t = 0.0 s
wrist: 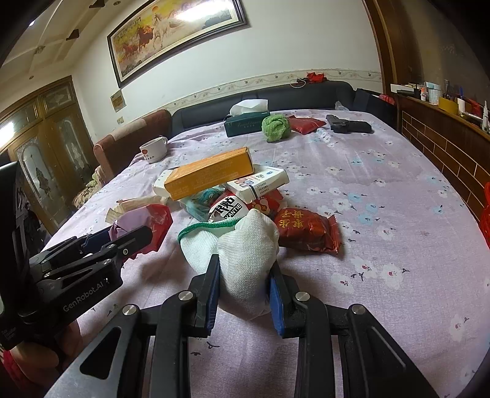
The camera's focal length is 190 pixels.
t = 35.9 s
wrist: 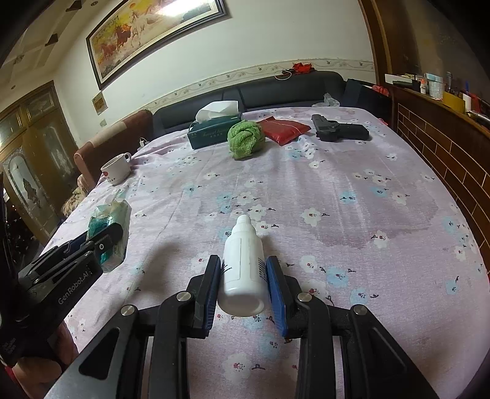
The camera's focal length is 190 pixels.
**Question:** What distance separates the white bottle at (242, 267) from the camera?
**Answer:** 4.1 in

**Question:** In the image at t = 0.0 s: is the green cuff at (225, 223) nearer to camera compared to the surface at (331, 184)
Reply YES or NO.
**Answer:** YES

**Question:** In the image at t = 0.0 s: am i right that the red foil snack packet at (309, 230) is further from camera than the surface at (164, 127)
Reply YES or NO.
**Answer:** NO

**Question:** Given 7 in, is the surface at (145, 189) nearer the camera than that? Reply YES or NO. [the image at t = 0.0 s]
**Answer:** NO

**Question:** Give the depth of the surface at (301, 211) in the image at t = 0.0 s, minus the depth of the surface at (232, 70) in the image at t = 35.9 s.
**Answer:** -45.3 in

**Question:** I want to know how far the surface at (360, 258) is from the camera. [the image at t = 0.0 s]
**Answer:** 5.6 in

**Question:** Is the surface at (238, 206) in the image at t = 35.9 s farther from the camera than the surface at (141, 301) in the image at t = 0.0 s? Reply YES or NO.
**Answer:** YES

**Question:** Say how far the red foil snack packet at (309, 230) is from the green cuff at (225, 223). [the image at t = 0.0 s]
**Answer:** 2.8 in

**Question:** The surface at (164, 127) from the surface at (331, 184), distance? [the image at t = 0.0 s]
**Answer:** 79.9 in

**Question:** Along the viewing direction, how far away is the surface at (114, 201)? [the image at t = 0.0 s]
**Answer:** 15.1 in

